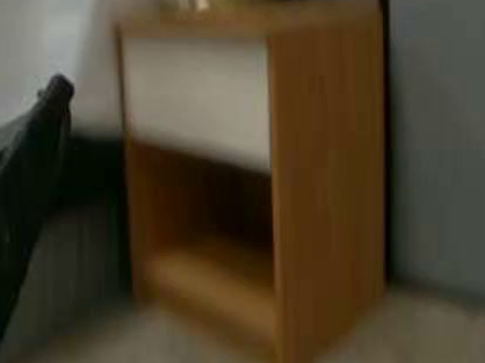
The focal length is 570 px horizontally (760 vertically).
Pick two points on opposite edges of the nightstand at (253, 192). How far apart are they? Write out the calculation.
Physical span ≈ 48.8 cm
Edge pixels: (128, 198), (383, 187)
Apparent span = √((383 - 128)² + (198 - 187)²) = 255 px
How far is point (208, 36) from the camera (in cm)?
87.4
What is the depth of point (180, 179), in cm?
118.2
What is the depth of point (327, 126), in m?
0.92
